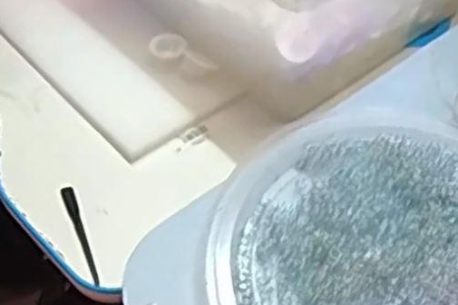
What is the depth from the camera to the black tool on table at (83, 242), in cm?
49.6
